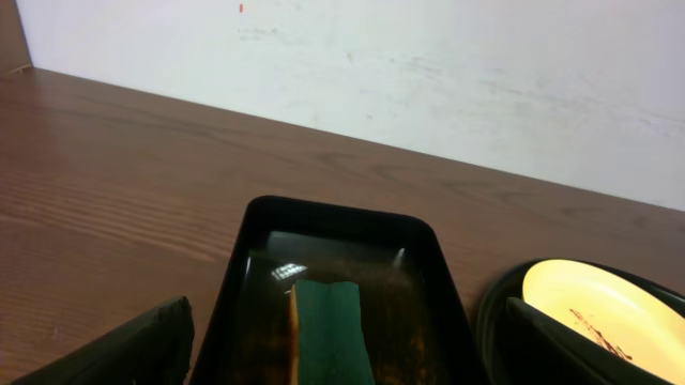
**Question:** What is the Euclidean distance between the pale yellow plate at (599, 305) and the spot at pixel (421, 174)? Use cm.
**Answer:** 27.9cm

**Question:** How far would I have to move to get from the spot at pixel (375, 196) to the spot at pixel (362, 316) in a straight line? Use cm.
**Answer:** 20.0cm

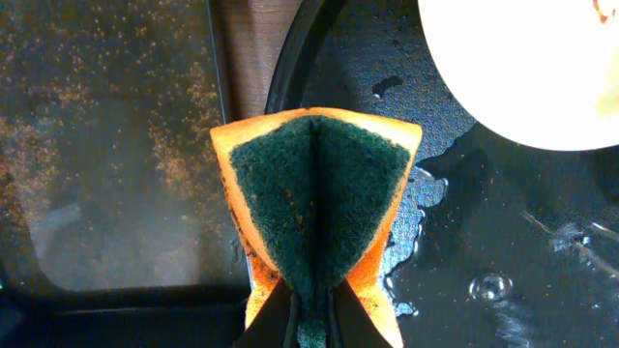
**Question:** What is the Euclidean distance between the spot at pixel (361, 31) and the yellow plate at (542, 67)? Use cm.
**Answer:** 9.6cm

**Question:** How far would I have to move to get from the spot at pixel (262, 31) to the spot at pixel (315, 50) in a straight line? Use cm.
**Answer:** 3.0cm

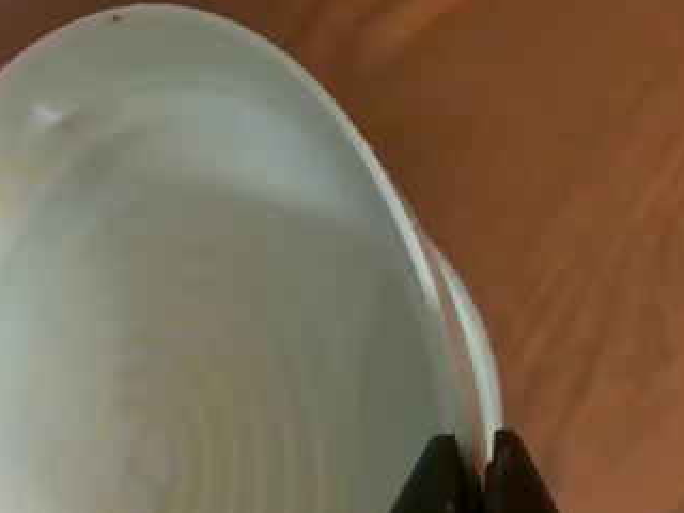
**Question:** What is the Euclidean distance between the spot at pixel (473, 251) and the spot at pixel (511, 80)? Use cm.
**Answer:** 8.6cm

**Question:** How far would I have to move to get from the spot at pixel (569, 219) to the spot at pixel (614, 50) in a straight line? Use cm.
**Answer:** 9.4cm

